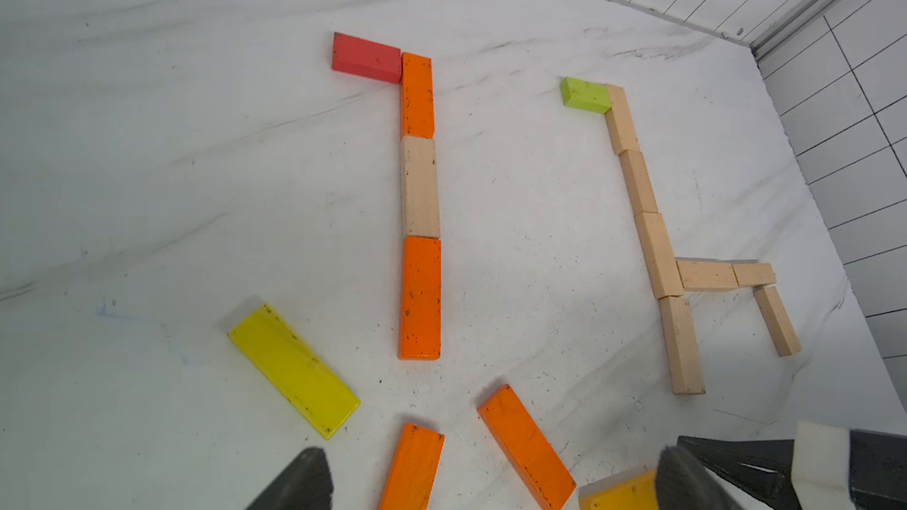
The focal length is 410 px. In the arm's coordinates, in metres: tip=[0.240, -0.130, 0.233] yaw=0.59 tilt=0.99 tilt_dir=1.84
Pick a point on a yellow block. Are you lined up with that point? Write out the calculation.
Yellow block: at (263, 338)
Spot straight below the gripper: (337, 452)
Gap right in the picture ≈ -0.057 m
Gap up in the picture ≈ 0.061 m
Picture right, in the arm's axes = (cos(yaw), sin(yaw)) = (cos(0.59), sin(0.59)) = (0.831, 0.556)
Picture up, in the arm's axes = (-sin(yaw), cos(yaw)) = (-0.556, 0.831)
Move = gap right × picture right + gap up × picture up = -0.057 × (0.831, 0.556) + 0.061 × (-0.556, 0.831) = (-0.081, 0.019) m
New position = tip + move = (0.240, -0.130) + (-0.081, 0.019) = (0.159, -0.111) m
Distance to move = √((-0.081)² + 0.019²) = 0.083 m
Lined up (within 0.02 m)? 0.083 ≥ 0.02, so no
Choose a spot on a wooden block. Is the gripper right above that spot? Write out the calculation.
Wooden block: at (522, 440)
Spot straight below the gripper: (337, 452)
Gap right in the picture ≈ 0.129 m
Gap up in the picture ≈ 0.006 m
Picture right, in the arm's axes = (cos(yaw), sin(yaw)) = (cos(0.59), sin(0.59)) = (0.831, 0.556)
Picture up, in the arm's axes = (-sin(yaw), cos(yaw)) = (-0.556, 0.831)
Move = gap right × picture right + gap up × picture up = 0.129 × (0.831, 0.556) + 0.006 × (-0.556, 0.831) = (0.104, 0.077) m
New position = tip + move = (0.240, -0.130) + (0.104, 0.077) = (0.344, -0.053) m
Distance to move = √(0.104² + 0.077²) = 0.129 m
Lined up (within 0.02 m)? 0.129 ≥ 0.02, so no
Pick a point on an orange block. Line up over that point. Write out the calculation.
Orange block: at (420, 346)
Spot straight below the gripper: (337, 452)
Gap right in the picture ≈ 0.046 m
Gap up in the picture ≈ 0.065 m
Picture right, in the arm's axes = (cos(yaw), sin(yaw)) = (cos(0.59), sin(0.59)) = (0.831, 0.556)
Picture up, in the arm's axes = (-sin(yaw), cos(yaw)) = (-0.556, 0.831)
Move = gap right × picture right + gap up × picture up = 0.046 × (0.831, 0.556) + 0.065 × (-0.556, 0.831) = (0.002, 0.080) m
New position = tip + move = (0.240, -0.130) + (0.002, 0.080) = (0.242, -0.050) m
Distance to move = √(0.002² + 0.080²) = 0.080 m
Lined up to begin with (within 0.02 m)? 0.080 ≥ 0.02, so no
